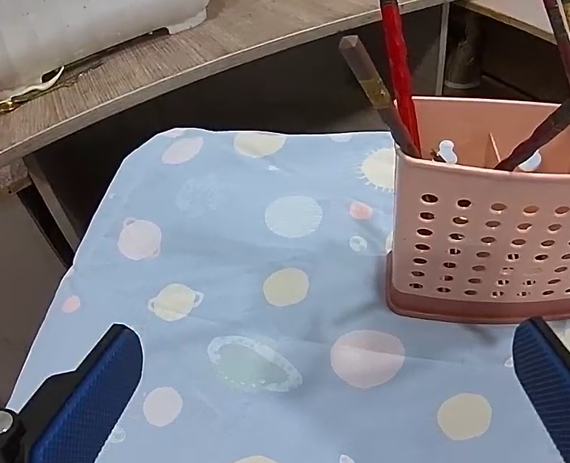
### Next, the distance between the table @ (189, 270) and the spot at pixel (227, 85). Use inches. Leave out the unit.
30.4

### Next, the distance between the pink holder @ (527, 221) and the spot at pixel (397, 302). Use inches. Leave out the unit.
4.8

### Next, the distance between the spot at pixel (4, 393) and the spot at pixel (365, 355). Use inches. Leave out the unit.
31.3

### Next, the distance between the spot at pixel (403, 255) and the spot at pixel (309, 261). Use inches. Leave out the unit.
3.8

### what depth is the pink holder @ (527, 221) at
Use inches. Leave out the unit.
8.9

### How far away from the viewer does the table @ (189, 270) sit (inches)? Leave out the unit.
14.7

